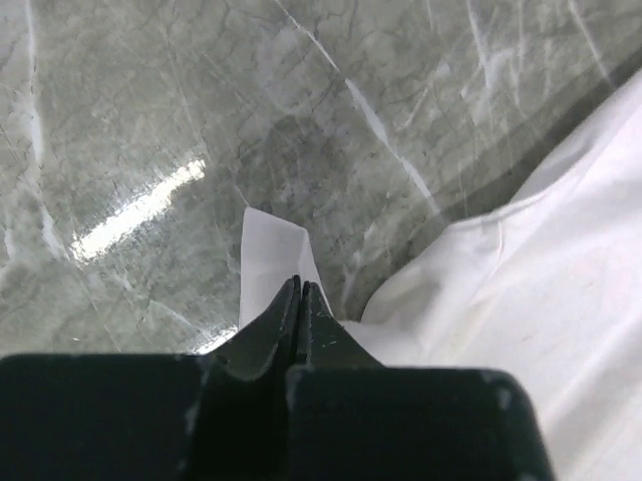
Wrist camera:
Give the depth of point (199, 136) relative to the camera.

Its depth is about 16 centimetres.

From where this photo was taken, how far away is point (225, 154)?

Point (225, 154) sits about 17 centimetres away.

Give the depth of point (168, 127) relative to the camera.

About 16 centimetres.

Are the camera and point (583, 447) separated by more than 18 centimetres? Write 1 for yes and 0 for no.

1

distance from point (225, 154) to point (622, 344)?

I'd say 25 centimetres.

